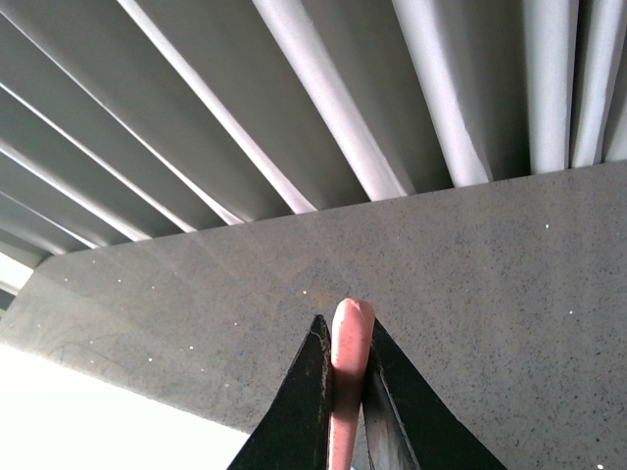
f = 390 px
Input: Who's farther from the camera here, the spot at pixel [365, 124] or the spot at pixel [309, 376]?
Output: The spot at pixel [365, 124]
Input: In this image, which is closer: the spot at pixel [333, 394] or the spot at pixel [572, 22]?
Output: The spot at pixel [333, 394]
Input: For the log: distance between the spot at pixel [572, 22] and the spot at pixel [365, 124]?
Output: 21.9 cm
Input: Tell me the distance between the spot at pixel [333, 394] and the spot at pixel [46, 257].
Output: 118.5 cm
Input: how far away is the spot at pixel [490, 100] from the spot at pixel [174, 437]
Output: 58.6 cm
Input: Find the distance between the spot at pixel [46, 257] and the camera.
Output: 103.1 cm
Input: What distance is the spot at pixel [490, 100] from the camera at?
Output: 45.4 cm
